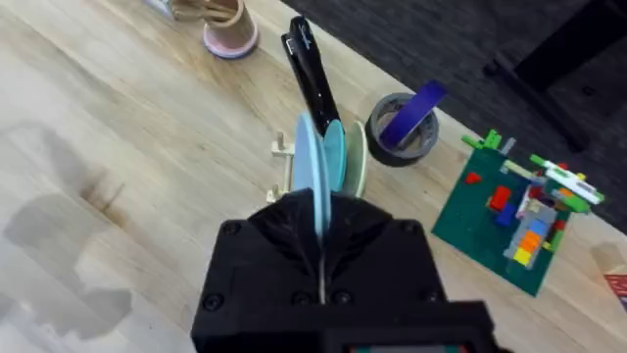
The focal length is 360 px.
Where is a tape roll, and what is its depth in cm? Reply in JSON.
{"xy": [404, 124], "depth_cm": 40.7}
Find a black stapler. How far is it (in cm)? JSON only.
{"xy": [309, 73], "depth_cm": 48.1}
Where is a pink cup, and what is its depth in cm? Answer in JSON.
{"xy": [230, 28], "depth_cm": 48.3}
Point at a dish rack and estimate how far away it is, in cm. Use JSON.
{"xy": [284, 155], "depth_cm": 49.4}
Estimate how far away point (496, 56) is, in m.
1.49
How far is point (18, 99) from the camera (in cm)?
49.8
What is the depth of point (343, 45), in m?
0.56
